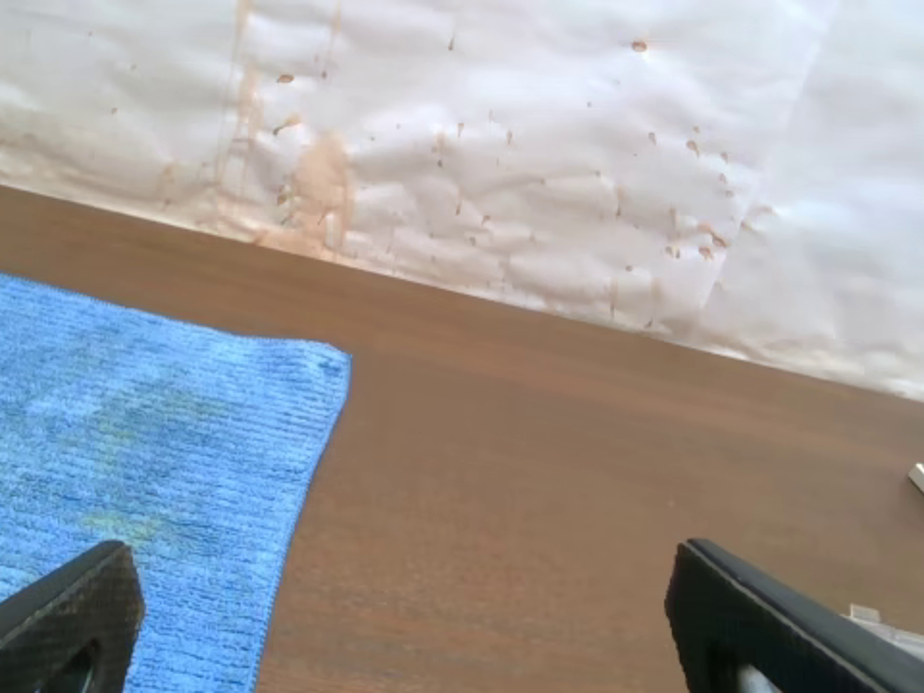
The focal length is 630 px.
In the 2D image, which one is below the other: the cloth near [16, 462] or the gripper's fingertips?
the gripper's fingertips
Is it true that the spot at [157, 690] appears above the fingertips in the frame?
no
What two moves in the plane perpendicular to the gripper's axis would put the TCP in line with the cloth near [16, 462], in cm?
20 cm left, then 12 cm down
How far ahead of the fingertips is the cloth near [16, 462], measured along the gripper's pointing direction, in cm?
17 cm
